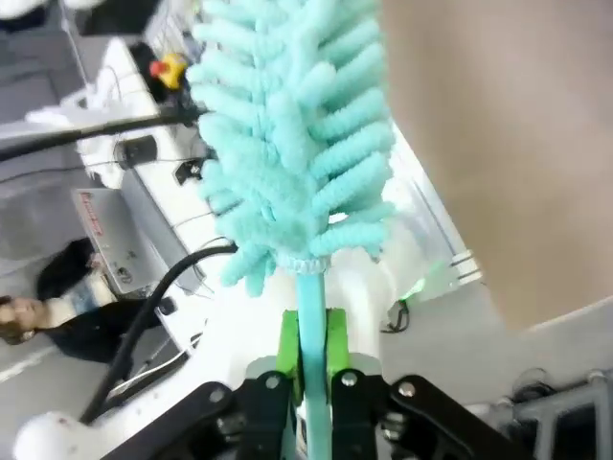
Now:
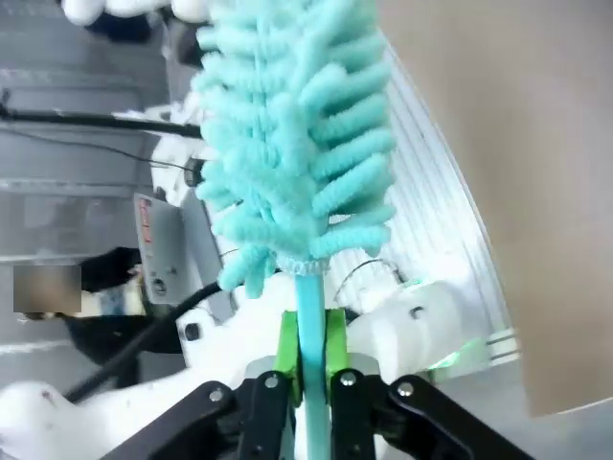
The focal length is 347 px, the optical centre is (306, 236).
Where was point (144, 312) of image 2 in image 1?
[115, 299]
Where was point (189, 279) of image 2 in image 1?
[148, 257]
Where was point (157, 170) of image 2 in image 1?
[87, 156]
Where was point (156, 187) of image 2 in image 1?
[90, 173]
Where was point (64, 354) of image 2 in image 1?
[55, 362]
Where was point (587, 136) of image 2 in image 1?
[527, 68]
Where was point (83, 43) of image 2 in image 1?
out of view
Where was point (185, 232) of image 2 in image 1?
[131, 212]
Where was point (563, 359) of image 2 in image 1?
[527, 280]
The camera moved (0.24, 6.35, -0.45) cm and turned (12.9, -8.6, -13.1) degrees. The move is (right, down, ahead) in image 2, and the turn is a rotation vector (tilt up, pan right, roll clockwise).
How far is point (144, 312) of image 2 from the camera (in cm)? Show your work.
In image 1: (115, 299)
Lens distortion: too large to triangulate
Depth by eye: about 144.0 cm
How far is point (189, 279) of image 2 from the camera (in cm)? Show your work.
In image 1: (148, 257)
Lens distortion: too large to triangulate
Depth by eye: about 103.0 cm
